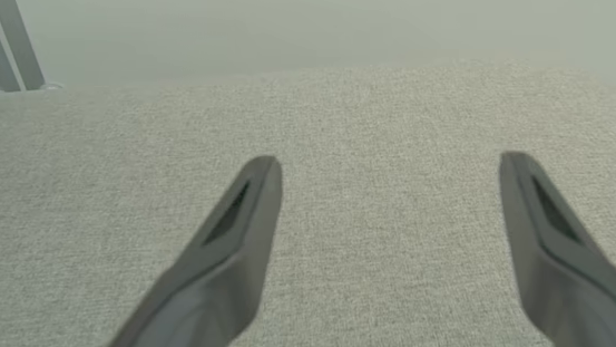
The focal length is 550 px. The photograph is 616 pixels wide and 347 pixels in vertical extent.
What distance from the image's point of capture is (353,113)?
39.7 centimetres

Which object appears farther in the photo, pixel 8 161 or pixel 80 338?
pixel 8 161

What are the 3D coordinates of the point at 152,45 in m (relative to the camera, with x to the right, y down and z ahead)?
(-0.213, -0.176, 0.764)

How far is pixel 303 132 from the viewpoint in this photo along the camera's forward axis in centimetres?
37.8

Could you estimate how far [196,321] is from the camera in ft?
0.247

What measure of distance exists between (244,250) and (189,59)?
73.0 cm

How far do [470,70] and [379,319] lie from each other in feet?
0.911

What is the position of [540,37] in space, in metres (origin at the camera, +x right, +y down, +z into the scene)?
(0.347, -0.202, 0.777)

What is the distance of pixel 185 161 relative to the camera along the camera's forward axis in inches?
14.00

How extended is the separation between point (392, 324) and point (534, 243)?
17.2cm

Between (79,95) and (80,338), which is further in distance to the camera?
(79,95)

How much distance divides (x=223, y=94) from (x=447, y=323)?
268mm

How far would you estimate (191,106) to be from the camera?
0.422 metres

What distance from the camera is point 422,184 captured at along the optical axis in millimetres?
323

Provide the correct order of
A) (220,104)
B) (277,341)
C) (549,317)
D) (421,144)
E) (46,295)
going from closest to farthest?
(549,317), (277,341), (46,295), (421,144), (220,104)

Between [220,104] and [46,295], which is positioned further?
[220,104]

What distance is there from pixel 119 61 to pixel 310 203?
55.8 centimetres

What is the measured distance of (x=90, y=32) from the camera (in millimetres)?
752

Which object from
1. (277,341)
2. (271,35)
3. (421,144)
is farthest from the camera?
(271,35)

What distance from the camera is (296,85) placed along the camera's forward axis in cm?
44.4

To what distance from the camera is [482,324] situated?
24.2 centimetres

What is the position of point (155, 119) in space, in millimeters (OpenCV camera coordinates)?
(-110, -39, 408)

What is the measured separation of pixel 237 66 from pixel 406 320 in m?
0.598
